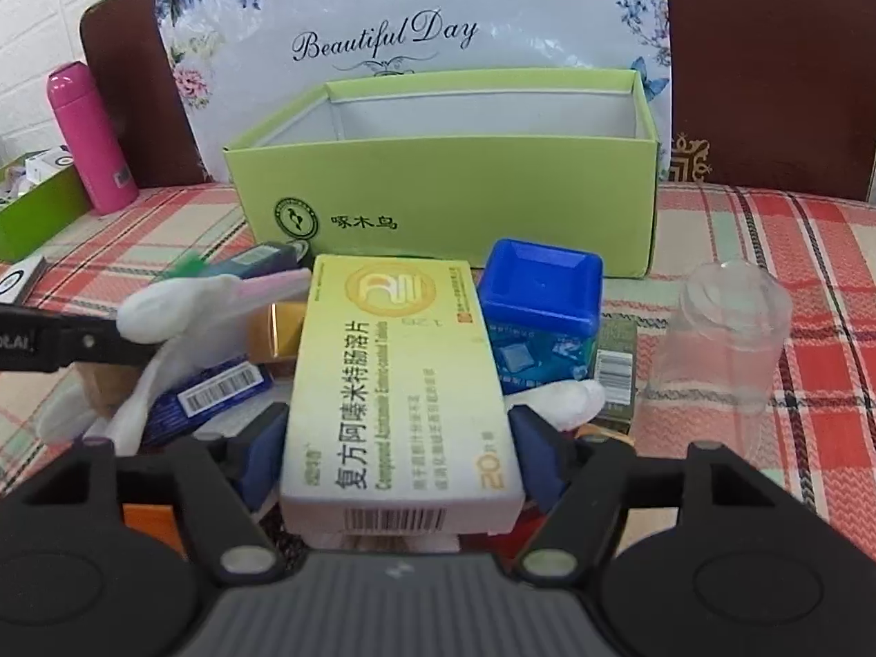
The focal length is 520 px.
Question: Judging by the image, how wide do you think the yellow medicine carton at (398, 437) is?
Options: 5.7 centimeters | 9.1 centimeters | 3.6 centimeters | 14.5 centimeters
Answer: 5.7 centimeters

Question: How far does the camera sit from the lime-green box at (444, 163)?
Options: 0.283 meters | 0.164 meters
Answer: 0.283 meters

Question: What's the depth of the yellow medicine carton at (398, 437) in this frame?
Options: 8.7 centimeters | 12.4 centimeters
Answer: 12.4 centimeters

